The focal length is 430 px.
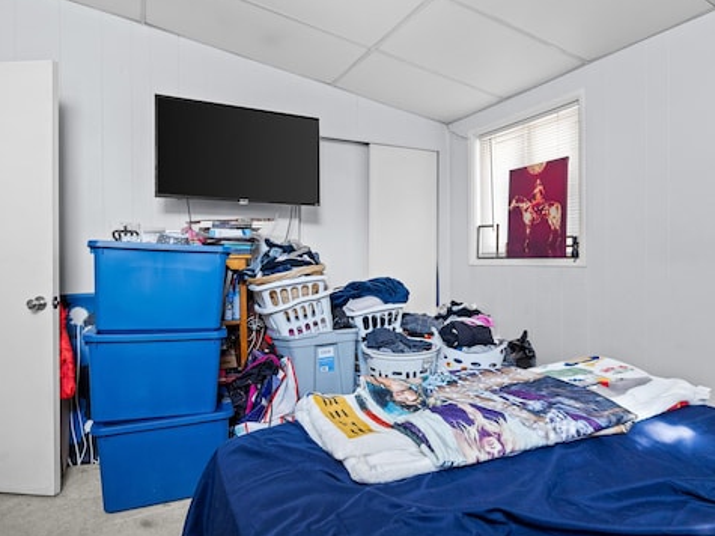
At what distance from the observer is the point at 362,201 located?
3211 millimetres

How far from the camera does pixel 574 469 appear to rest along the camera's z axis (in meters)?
1.03

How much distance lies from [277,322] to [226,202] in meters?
0.98

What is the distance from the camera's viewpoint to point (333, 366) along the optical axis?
232cm

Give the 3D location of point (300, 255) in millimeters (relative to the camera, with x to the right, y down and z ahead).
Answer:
(-337, -75, 2479)

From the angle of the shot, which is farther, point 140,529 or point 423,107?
point 423,107

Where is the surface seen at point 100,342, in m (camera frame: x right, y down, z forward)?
(-1.07, 0.31, 1.75)

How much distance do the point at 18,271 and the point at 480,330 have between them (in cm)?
230

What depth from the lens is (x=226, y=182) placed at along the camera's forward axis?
8.32ft

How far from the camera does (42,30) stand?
229 cm

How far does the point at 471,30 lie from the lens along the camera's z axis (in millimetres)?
2244

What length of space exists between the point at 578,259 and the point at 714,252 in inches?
25.5

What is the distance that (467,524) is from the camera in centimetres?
79

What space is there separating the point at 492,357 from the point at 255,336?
1319mm

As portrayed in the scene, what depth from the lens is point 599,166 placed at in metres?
2.37

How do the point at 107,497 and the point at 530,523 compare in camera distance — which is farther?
the point at 107,497

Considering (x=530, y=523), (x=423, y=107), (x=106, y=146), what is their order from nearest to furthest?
(x=530, y=523) → (x=106, y=146) → (x=423, y=107)

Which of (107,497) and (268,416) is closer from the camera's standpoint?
(107,497)

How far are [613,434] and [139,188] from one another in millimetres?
2574

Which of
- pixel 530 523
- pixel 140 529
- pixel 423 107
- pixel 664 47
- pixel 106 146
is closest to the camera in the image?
pixel 530 523

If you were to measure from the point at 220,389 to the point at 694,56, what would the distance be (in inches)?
109

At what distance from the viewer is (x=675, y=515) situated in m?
0.85

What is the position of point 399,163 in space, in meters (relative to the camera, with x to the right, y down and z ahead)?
(0.32, -0.80, 3.27)
